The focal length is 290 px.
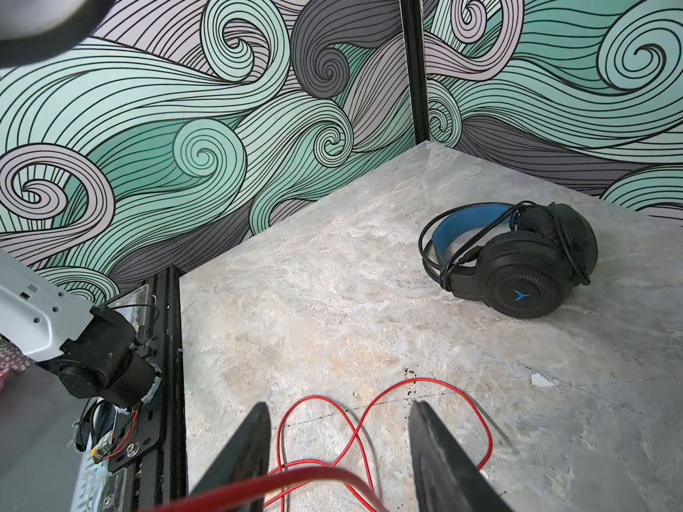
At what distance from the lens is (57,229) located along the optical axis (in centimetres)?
56.4

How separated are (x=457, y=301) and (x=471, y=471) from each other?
1.251 ft

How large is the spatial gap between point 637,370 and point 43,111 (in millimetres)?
893

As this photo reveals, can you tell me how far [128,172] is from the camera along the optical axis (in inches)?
22.47

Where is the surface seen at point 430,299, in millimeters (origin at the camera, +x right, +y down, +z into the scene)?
(133, 60, 430)

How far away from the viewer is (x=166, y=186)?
61.1cm

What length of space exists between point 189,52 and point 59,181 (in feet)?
1.09

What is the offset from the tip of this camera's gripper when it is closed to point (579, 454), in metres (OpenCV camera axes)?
(0.220, 0.122, 0.174)

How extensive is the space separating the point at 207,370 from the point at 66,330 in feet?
0.61

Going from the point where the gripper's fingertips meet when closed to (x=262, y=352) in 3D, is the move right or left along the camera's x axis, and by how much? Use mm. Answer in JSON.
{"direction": "left", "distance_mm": 120}

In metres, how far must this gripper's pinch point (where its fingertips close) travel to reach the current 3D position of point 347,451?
0.27

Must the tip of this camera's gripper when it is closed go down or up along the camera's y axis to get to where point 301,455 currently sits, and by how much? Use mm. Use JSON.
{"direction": "down", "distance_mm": 164}

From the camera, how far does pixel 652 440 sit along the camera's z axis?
0.861 ft

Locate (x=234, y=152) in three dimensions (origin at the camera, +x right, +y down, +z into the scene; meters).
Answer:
(-0.239, -0.218, 0.640)

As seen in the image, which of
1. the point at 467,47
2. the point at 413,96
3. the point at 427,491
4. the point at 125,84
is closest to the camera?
the point at 427,491

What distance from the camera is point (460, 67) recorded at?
2.056 ft

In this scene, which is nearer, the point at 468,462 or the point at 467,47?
the point at 468,462

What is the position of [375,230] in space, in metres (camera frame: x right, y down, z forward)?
(0.069, -0.048, 0.580)

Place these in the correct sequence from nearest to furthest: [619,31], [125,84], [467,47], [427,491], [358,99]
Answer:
[427,491] < [619,31] < [125,84] < [467,47] < [358,99]

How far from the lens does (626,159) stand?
0.44 meters

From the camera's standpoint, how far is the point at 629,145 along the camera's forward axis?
0.43 metres

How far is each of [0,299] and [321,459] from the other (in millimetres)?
364

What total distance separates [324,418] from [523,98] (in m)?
0.62

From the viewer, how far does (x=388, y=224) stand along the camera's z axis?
1.902 feet

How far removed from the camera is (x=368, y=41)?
651 millimetres

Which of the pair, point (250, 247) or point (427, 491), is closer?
point (427, 491)

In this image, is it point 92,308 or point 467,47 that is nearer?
point 92,308
